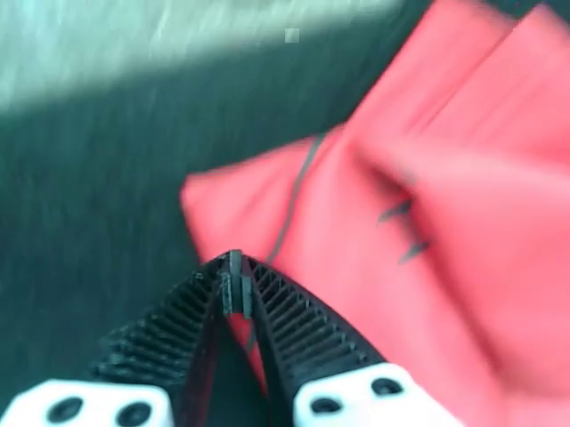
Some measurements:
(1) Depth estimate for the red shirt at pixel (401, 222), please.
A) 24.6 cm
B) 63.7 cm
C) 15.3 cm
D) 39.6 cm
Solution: C) 15.3 cm
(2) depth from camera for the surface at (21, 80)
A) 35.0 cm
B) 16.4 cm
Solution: B) 16.4 cm
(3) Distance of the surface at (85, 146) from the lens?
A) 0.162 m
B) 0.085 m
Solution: A) 0.162 m
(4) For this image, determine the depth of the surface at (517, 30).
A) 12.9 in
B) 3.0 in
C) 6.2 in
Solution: C) 6.2 in
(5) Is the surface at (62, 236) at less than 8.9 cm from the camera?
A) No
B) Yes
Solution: A) No
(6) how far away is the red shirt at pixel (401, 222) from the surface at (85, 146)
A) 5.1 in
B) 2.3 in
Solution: A) 5.1 in
